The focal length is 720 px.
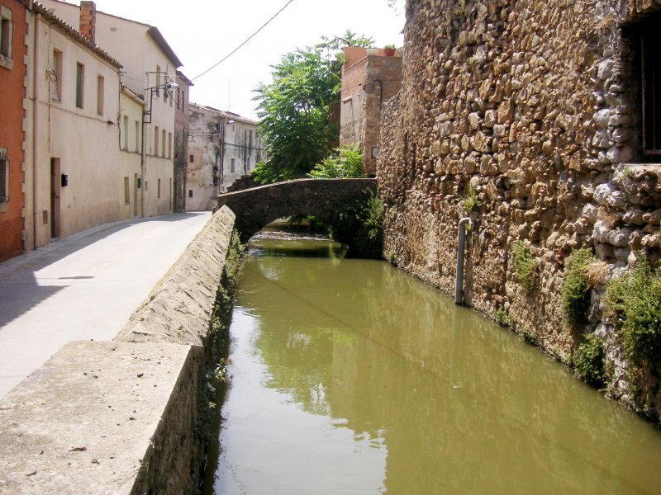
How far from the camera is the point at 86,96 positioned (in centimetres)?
1892

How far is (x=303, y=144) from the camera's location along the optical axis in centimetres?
2862

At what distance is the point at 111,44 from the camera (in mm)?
28094

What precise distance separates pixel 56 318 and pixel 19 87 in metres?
6.85

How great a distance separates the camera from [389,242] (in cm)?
1784

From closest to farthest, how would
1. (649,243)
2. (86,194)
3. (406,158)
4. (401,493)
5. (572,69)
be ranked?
(401,493), (649,243), (572,69), (406,158), (86,194)

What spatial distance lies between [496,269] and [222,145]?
40939mm

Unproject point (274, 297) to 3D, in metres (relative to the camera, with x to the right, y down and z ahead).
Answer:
(-1.00, 0.90, 12.88)

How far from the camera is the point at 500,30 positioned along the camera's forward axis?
1009 cm

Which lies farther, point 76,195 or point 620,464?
point 76,195

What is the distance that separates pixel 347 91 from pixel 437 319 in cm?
1744

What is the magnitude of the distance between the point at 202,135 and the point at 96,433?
46822 mm

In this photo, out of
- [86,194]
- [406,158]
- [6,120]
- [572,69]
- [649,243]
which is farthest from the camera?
[86,194]

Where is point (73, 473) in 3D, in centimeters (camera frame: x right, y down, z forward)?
(-84, 74, 235)

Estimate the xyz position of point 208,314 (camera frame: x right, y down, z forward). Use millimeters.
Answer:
(-931, 515, 5492)

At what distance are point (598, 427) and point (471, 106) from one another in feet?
20.6

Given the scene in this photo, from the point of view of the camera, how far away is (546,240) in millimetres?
8375

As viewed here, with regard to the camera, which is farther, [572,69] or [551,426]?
[572,69]

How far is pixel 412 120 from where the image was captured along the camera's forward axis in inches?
591

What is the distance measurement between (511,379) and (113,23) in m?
24.8

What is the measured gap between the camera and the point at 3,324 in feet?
24.2

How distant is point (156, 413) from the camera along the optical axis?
9.58ft
